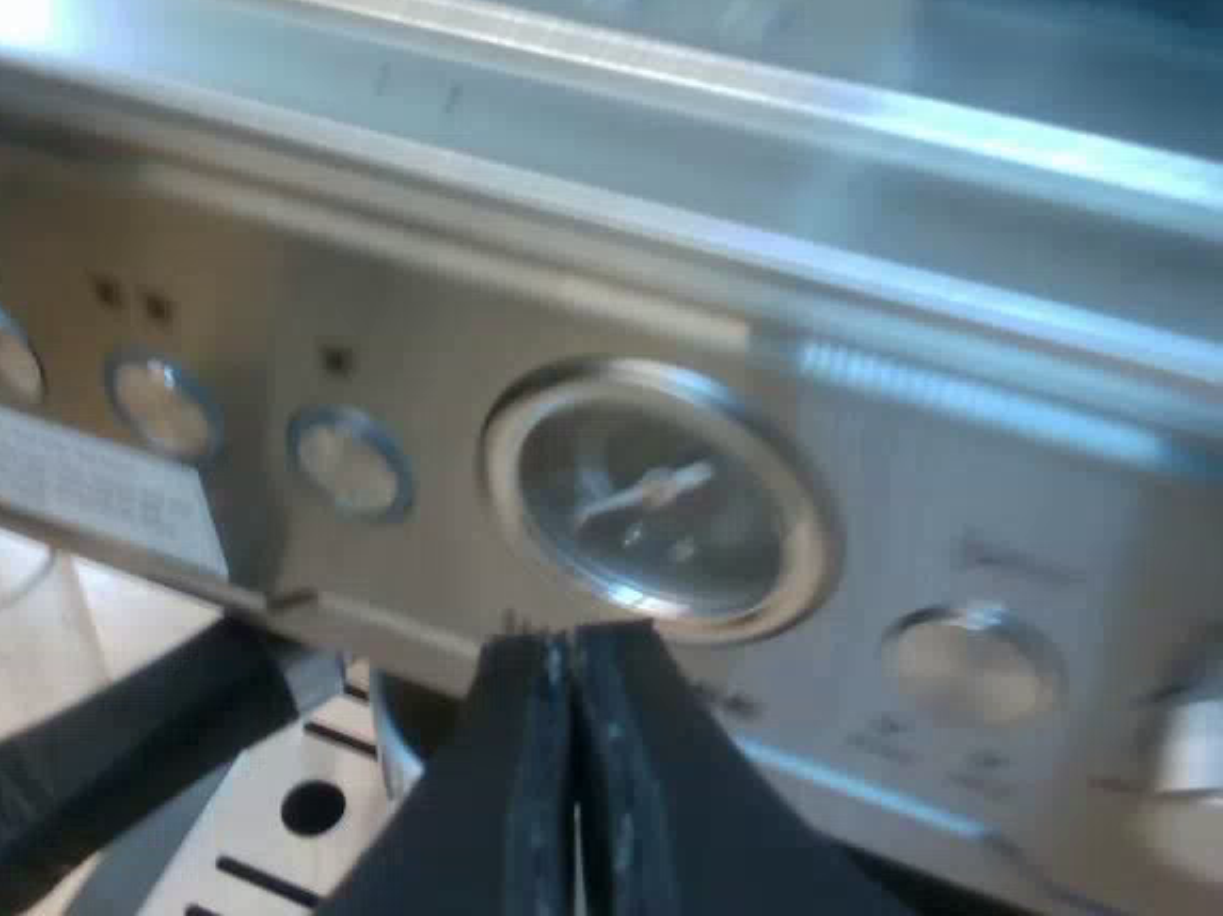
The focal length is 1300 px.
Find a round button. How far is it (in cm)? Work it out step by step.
Position in the image: (978, 669)
Endpoints: (891, 666), (1053, 666)
Size in pixels = 1053 - 891 = 162 px
True size ~ 2.0 cm
Distance = focal length * true size / size in pixels = 1300 * 2.0 / 162 = 16.0 cm
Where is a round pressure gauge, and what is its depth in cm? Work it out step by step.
Position in the image: (632, 477)
Endpoints: (503, 401), (826, 585)
Size in pixels = sqrt((826 - 503)**2 + (585 - 401)**2) = 372 px
True size ~ 4.6 cm
Distance = focal length * true size / size in pixels = 1300 * 4.6 / 372 = 16.1 cm
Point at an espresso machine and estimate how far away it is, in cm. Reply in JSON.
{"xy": [415, 276], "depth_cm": 15.2}
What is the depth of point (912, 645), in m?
0.16
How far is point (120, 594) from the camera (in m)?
0.50
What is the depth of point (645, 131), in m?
0.14
